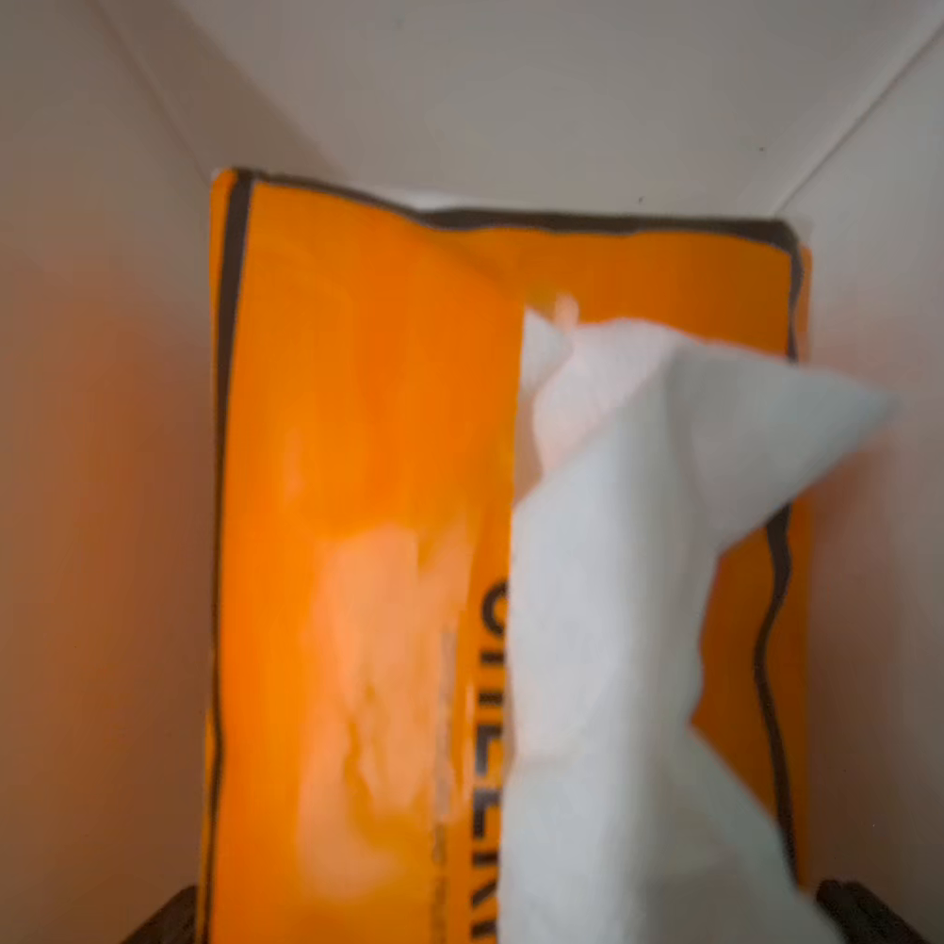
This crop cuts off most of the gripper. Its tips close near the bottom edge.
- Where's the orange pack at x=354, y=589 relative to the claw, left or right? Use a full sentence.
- The orange pack at x=354, y=589 is positioned to the gripper's left.
